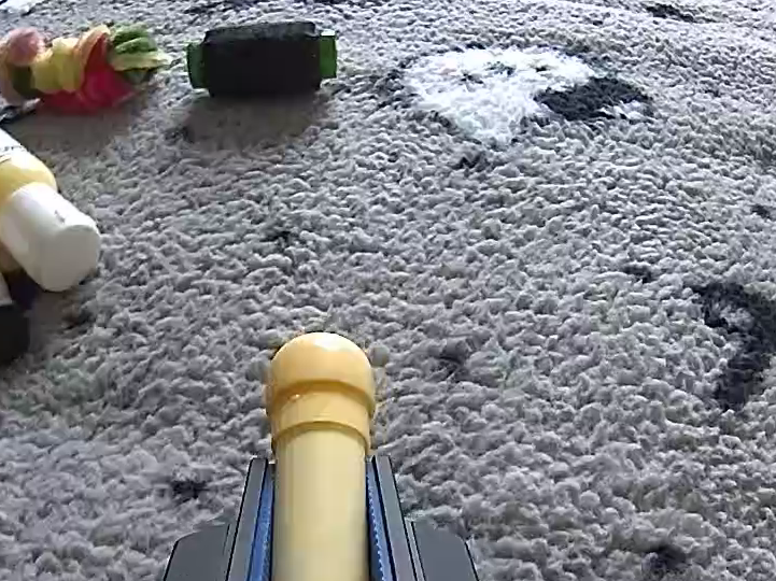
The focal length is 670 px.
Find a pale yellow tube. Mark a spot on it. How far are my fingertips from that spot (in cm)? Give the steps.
Where the fingertips would meet: at (316, 502), depth ≈ 12.9 cm
Pale yellow tube: at (318, 472), depth ≈ 10.7 cm
Ahead = object depth − fingertip depth = 10.7 − 12.9 = -2.2 cm
Right of the fingertips ≈ 0.0 cm
Down from the fingertips ≈ -1.1 cm
Straight-line distance = √(ahead² + right² + down²) = √((-2.2)² + 0.0² + (-1.1)²) = 2.5 cm
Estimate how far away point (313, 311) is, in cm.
16.3
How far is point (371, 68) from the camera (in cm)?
24.4
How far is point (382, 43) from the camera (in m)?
0.259
